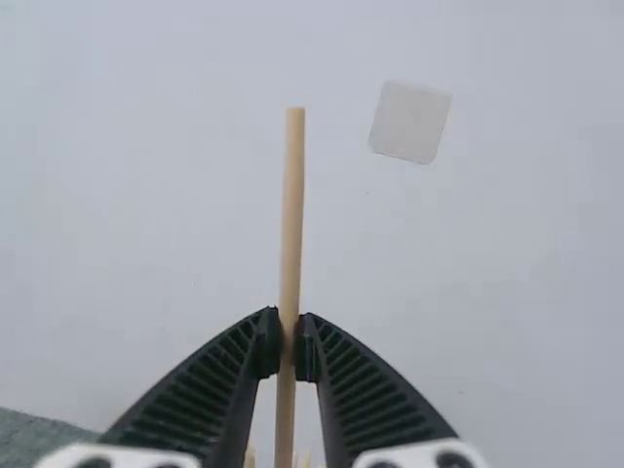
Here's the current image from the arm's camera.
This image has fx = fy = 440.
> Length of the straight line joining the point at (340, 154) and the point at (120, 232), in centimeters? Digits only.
22.1
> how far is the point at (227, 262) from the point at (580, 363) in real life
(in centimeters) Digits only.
32.9
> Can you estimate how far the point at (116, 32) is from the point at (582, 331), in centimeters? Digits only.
48.0
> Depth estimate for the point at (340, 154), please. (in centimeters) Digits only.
37.8
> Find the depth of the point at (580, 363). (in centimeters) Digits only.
39.0
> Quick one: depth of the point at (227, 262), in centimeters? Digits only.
41.1
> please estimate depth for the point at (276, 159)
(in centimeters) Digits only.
38.5
